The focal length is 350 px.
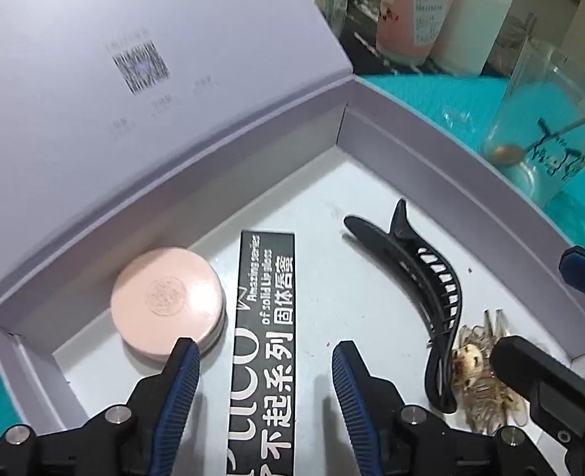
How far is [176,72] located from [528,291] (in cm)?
21.6

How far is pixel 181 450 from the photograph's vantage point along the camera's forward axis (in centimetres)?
12.3

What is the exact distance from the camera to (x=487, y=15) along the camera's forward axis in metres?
0.268

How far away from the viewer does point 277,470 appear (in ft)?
0.356

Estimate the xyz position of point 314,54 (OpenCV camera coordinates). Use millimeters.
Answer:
(13, -98, 168)

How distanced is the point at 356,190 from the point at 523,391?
0.148 m

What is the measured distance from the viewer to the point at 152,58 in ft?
0.403

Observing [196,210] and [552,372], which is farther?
[196,210]

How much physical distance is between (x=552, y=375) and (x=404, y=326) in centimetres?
9.1

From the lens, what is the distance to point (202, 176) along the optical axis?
0.147 metres

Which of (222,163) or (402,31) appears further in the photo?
(402,31)

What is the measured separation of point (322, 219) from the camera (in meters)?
0.194

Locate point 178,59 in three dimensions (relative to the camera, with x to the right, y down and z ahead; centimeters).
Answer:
(-4.6, -7.6, 12.9)

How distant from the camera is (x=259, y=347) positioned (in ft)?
0.438

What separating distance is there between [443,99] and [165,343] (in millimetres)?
293

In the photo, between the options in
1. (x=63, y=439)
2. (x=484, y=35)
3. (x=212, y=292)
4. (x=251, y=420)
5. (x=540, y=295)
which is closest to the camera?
(x=63, y=439)

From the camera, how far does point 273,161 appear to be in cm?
18.3

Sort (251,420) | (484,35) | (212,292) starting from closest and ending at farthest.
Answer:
1. (251,420)
2. (212,292)
3. (484,35)

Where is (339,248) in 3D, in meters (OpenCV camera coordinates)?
(0.025, 0.005, 0.185)

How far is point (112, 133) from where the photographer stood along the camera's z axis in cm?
11.7

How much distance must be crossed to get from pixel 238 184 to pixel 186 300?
6.4 cm

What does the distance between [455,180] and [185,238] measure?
0.147m

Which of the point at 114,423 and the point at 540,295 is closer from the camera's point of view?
the point at 114,423
